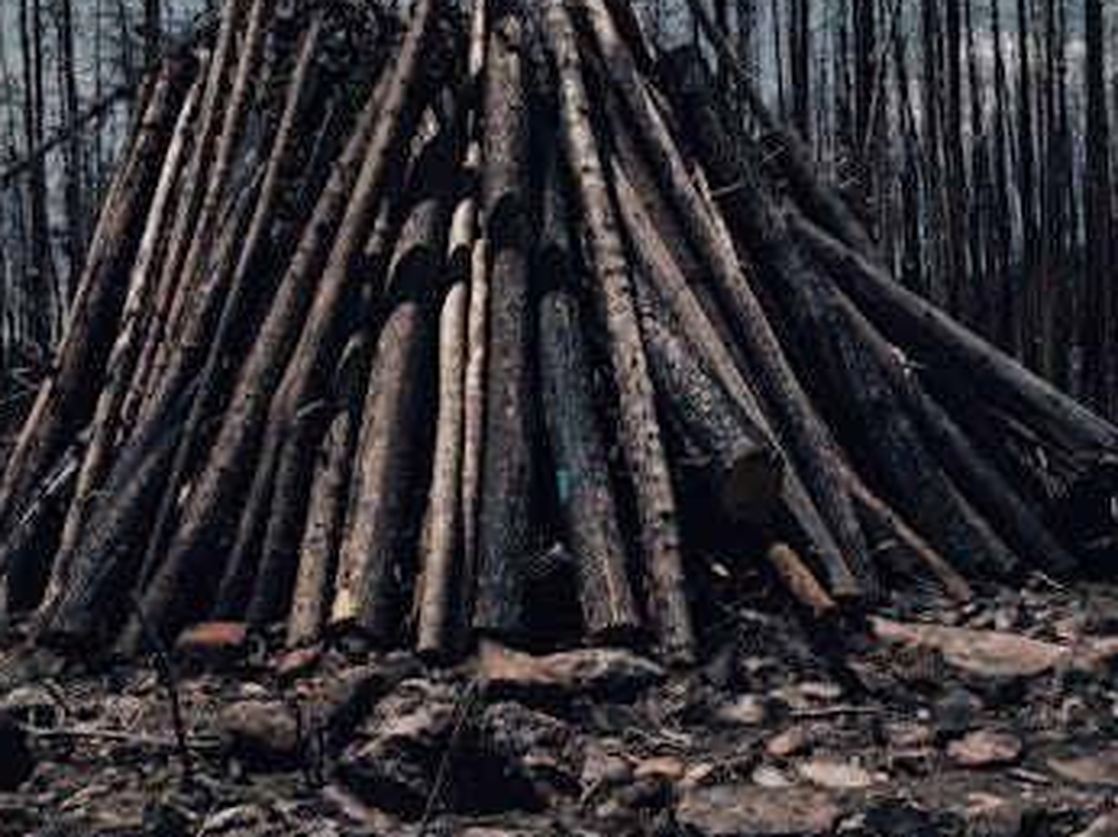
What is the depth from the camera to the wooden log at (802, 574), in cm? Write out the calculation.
Edge pixels: (770, 543), (827, 614)
Actual span across the view ~ 29.2 cm
Apparent span = sqrt((827 - 770)**2 + (614 - 543)**2) = 91 px
Focal length ~ 1240 px
Depth = focal length * actual span / apparent span = 1240 * 29.2 / 91 = 397.9 cm
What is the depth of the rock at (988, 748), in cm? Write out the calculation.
Edge pixels: (945, 747), (1022, 747)
Actual span across the view ~ 20.1 cm
Apparent span = 1022 - 945 = 77 px
Depth = focal length * actual span / apparent span = 1240 * 20.1 / 77 = 323.7 cm
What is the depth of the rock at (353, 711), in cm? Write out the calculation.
Edge pixels: (386, 668), (319, 752)
Actual span across the view ~ 29.9 cm
Apparent span = sqrt((386 - 319)**2 + (752 - 668)**2) = 107 px
Depth = focal length * actual span / apparent span = 1240 * 29.9 / 107 = 346.5 cm
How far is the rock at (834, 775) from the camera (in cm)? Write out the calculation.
Edge pixels: (796, 772), (882, 780)
Actual span across the view ~ 21.7 cm
Apparent span = sqrt((882 - 796)**2 + (780 - 772)**2) = 86 px
Depth = focal length * actual span / apparent span = 1240 * 21.7 / 86 = 312.9 cm
